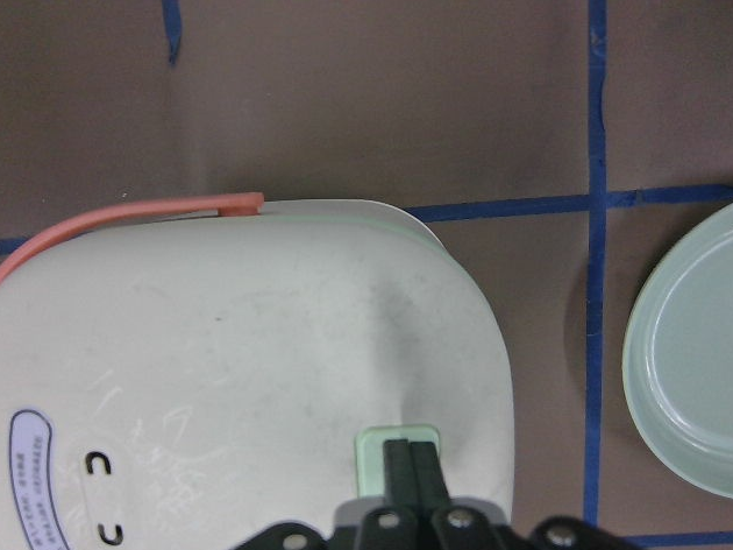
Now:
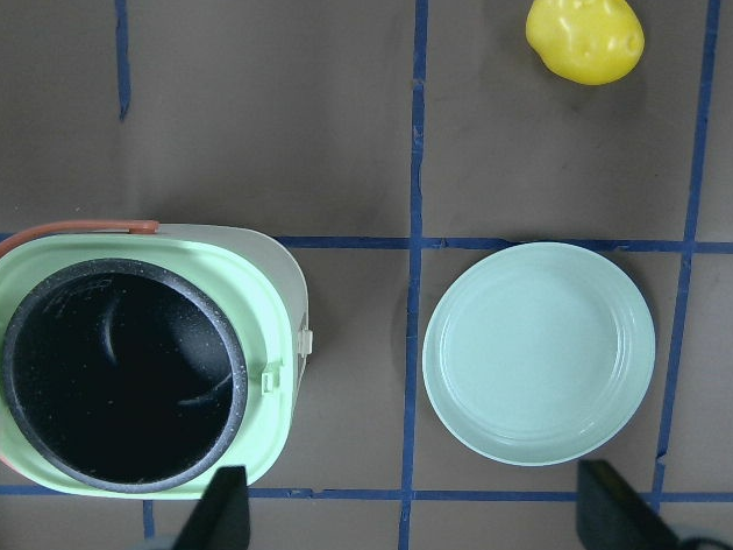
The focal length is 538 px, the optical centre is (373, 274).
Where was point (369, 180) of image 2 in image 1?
[528, 115]
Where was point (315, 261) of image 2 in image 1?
[455, 238]
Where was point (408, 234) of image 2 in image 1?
[587, 189]
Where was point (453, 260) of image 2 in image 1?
[652, 221]
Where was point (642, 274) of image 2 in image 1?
out of view
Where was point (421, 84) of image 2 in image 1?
out of view
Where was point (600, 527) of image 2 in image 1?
on the gripper
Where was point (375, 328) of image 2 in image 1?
[541, 325]
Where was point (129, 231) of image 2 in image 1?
[220, 213]
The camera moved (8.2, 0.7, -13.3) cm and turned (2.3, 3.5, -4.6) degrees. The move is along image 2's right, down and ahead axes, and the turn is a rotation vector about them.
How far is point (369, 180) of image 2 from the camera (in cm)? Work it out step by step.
In image 1: (528, 115)
Lens distortion: small
With the camera's turn undone = (528, 115) rotated by (-2.3, -3.5, 4.6) degrees = (503, 152)
Shift in x = 503 - 369 = 134 px
Pixels from centre = 503 - 373 = 130 px
Depth = (focal length * move right - pixels from centre * move ahead) / shift = (538 * 8.2 - 130 * (-13.3)) / 134 = (4411.6 - (-1729)) / 134 = 6140.6 / 134 = 45.8 cm
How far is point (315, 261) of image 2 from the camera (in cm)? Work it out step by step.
In image 1: (455, 238)
Lens distortion: small
With the camera's turn undone = (455, 238) rotated by (-2.3, -3.5, 4.6) degrees = (423, 265)
Shift in x = 423 - 315 = 108 px
Pixels from centre = 423 - 373 = 50 px
Depth = (focal length * move right - pixels from centre * move ahead) / shift = (538 * 8.2 - 50 * (-13.3)) / 108 = (4411.6 - (-665)) / 108 = 5076.6 / 108 = 47.0 cm
